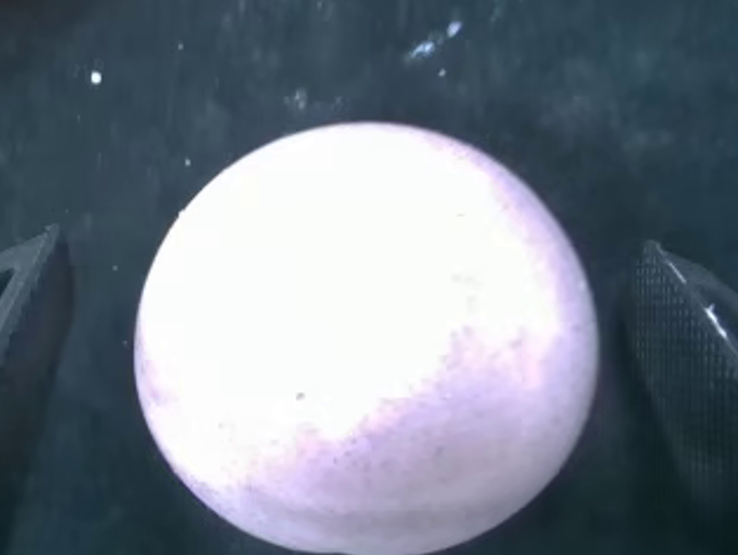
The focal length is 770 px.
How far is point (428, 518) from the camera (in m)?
0.098
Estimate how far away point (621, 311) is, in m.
0.134
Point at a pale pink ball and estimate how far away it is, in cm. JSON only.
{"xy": [367, 332], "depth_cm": 9.3}
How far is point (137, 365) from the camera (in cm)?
11.3
